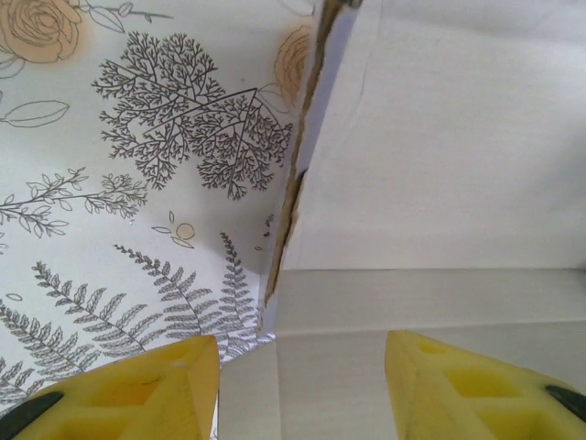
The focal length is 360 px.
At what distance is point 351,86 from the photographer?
5.80 inches

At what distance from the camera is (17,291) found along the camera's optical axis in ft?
0.448

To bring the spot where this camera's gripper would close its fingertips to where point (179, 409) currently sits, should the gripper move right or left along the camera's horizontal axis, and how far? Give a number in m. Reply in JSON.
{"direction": "left", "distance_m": 0.024}

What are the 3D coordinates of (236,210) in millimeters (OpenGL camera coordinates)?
(-26, 5, -159)

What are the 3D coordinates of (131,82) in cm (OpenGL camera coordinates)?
(-6.3, 5.3, -13.6)

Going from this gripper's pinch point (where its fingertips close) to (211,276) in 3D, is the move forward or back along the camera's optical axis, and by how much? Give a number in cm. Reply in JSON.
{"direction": "forward", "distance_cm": 6.8}

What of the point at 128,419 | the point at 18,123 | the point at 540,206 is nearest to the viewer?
the point at 128,419

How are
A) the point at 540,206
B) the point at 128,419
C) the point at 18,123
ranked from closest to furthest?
1. the point at 128,419
2. the point at 18,123
3. the point at 540,206

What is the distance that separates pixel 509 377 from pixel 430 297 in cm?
12.5

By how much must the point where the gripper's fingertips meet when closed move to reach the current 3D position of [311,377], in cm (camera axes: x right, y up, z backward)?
(0.5, -3.3, -6.0)

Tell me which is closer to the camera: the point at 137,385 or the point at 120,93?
the point at 137,385

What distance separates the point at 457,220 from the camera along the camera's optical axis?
0.187 meters

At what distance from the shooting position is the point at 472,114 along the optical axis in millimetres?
161

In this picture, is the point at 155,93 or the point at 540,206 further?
the point at 540,206

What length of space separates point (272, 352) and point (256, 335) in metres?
0.013

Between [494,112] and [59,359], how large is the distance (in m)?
0.218

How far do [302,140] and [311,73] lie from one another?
0.094 ft

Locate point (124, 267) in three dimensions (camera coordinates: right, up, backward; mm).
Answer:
(-72, -19, -148)

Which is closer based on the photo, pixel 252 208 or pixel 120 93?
pixel 120 93

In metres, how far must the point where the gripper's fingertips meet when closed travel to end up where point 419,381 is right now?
0.033

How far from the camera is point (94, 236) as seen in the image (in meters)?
0.142

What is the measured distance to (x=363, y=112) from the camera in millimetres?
152

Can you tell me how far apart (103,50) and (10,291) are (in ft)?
0.321

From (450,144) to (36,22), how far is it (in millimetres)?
171

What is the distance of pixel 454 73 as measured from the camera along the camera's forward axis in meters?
0.151

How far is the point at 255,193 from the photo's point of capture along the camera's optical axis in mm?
161

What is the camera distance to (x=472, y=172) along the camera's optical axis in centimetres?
17.6
